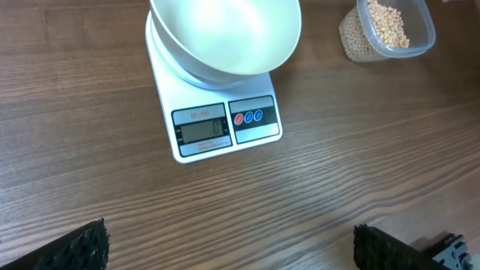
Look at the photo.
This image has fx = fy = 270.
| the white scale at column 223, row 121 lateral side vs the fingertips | left |
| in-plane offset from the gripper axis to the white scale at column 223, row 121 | left: 0.7 inches / down: 1.9 inches |
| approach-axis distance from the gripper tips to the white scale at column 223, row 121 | 9.3 inches |
